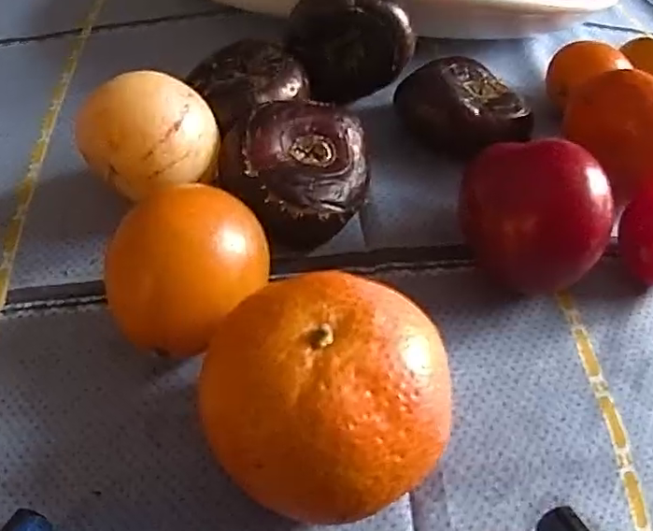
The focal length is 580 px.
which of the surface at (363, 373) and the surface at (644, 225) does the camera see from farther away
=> the surface at (644, 225)
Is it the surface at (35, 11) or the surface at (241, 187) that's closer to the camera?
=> the surface at (241, 187)
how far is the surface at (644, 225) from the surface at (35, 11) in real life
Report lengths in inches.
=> 12.2 in
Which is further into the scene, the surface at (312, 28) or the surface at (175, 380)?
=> the surface at (312, 28)
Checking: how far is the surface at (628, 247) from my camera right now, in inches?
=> 5.9 in
